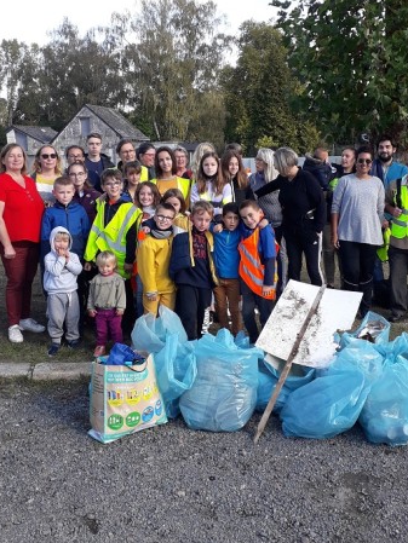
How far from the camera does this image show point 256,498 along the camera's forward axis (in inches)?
131

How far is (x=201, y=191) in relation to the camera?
19.3 feet

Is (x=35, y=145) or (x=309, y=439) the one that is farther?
(x=35, y=145)

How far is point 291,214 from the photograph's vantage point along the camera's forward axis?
6105 millimetres

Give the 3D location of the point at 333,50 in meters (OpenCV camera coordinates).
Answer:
(1.37, -2.35, 6.53)

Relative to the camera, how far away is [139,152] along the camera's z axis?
6598mm

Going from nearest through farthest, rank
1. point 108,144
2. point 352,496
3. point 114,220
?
point 352,496 → point 114,220 → point 108,144

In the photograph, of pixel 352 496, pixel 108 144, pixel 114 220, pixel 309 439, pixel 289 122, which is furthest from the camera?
pixel 108 144

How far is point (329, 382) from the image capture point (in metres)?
3.92

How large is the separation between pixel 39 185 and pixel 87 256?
0.93 m

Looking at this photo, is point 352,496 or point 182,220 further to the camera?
point 182,220

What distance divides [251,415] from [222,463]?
62 cm

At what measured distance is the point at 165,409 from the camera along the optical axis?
4178 millimetres

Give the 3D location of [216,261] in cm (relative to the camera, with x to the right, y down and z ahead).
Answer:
(11, -9, 549)

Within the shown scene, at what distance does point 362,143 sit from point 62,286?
3.63 metres

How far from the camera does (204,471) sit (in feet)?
11.8

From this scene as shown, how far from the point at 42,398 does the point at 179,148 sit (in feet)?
9.08

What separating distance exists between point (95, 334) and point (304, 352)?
229 centimetres

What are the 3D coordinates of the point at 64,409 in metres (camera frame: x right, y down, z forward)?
(-0.95, 0.94, 4.47)

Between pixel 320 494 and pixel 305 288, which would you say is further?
pixel 305 288

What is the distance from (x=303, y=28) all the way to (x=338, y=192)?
1.97 m

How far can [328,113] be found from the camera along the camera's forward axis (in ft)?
22.6

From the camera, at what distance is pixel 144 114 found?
152 ft
